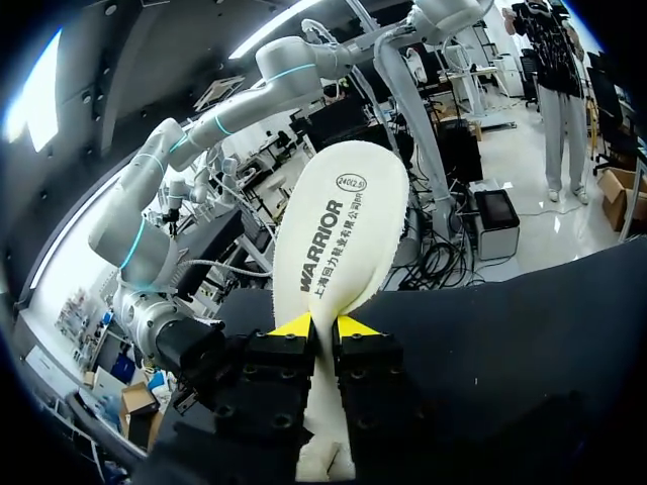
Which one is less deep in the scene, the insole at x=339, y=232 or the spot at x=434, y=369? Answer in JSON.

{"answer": "insole at x=339, y=232"}

